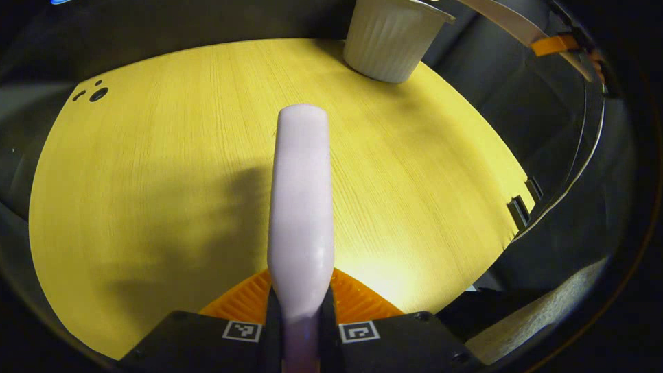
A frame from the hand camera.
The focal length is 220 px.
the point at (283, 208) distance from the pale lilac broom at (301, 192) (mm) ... 14
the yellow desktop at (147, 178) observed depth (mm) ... 194
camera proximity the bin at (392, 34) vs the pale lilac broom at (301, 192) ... pale lilac broom
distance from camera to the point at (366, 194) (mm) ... 266
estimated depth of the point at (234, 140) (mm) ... 253
